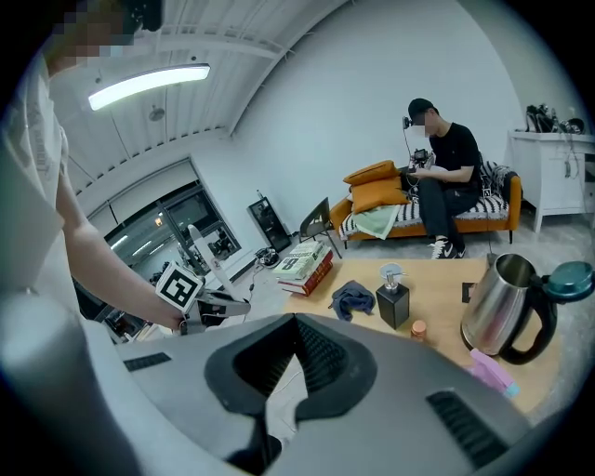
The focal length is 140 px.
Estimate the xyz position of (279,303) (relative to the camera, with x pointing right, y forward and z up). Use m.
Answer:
(-0.183, 1.386, -0.613)

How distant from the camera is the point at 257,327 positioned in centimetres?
7.7

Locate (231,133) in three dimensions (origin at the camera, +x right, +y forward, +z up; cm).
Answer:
(-139.9, 236.7, 234.9)

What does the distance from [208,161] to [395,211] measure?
3.076 meters

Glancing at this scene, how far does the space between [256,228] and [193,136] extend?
2276mm

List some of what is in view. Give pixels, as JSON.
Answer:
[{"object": "white handle", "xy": [198, 243]}, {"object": "person", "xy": [445, 177]}]

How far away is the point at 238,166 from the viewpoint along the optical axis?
260.1cm

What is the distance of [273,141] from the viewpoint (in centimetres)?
203.6

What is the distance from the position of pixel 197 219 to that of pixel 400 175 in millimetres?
3185

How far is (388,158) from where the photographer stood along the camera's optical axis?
4.206ft

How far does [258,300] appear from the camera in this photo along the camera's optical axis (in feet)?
5.223

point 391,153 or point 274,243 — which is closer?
point 391,153

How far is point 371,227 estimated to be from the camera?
118.8 centimetres

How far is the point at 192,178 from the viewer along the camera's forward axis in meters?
2.203

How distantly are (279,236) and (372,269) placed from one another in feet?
7.391

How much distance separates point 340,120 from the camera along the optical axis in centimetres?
132.6

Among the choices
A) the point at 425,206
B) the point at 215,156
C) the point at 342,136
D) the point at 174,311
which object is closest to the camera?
the point at 174,311

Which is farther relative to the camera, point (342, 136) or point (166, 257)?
point (166, 257)
